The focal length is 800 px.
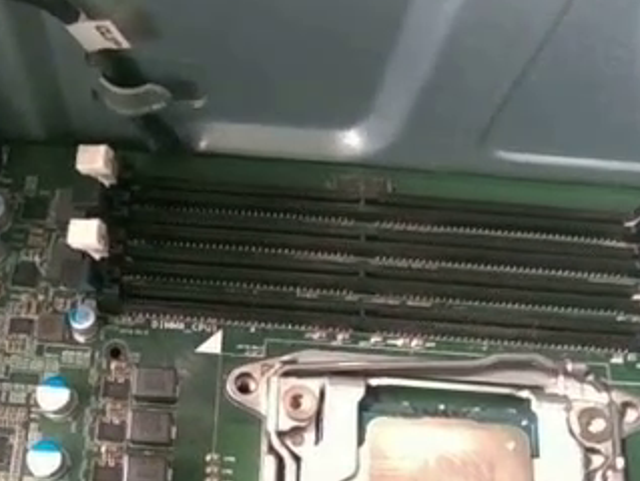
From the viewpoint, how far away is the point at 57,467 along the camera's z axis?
0.549 ft

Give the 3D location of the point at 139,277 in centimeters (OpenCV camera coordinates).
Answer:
(-4.5, 0.9, 19.6)

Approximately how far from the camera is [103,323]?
191 mm

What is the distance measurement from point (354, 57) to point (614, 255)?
86mm

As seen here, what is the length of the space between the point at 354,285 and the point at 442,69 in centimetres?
5.5

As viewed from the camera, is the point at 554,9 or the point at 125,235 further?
the point at 125,235

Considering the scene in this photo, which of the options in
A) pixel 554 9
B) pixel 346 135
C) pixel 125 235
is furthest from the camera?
pixel 346 135

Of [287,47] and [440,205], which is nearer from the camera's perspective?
[287,47]

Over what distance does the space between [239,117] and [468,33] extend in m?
0.06

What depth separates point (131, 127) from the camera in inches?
8.12

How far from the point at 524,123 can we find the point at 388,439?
8.5cm

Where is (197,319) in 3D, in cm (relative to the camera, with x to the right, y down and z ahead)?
(-3.0, 2.0, 19.5)

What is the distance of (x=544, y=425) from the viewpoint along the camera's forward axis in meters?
0.19

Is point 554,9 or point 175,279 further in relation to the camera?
point 175,279

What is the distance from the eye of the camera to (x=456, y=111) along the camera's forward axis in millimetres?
201

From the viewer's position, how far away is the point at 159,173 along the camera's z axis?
0.21 meters

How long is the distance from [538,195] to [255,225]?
0.08 meters

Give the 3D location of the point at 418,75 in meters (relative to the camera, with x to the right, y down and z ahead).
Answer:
(0.022, -0.037, 0.190)

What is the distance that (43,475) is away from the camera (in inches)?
6.53

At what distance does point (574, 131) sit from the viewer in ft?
0.69

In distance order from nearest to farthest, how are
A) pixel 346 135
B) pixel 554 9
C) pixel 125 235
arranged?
pixel 554 9 → pixel 125 235 → pixel 346 135

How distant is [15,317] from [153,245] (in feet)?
0.13

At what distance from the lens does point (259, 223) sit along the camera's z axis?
0.21m
